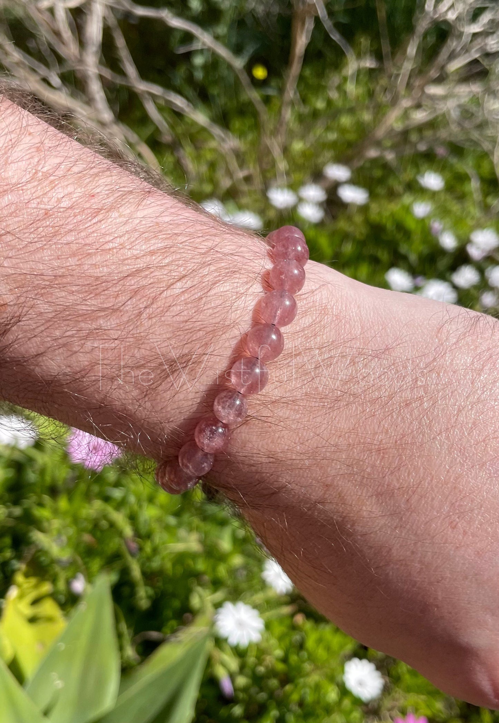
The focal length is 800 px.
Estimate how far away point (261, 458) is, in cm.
55.4
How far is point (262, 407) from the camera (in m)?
0.555
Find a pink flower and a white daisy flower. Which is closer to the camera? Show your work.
Pink flower: pixel (90, 450), depth ≈ 66.3 cm
White daisy flower: pixel (239, 624), depth ≈ 75.3 cm
Compare the depths: 66.3 < 75.3
Closer: pink flower
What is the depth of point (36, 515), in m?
0.763
